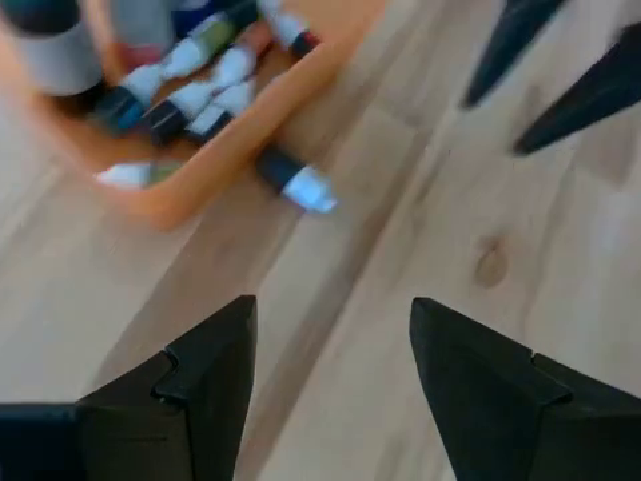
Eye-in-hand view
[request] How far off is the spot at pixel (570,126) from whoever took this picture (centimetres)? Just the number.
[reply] 16.7
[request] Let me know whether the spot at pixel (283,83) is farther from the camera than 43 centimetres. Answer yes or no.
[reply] no
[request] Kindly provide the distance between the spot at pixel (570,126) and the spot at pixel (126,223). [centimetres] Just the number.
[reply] 20.4
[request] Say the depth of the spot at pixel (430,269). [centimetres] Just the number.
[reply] 24.8
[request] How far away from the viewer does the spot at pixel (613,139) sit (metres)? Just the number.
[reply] 0.313
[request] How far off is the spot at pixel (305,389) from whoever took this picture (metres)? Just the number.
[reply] 0.211
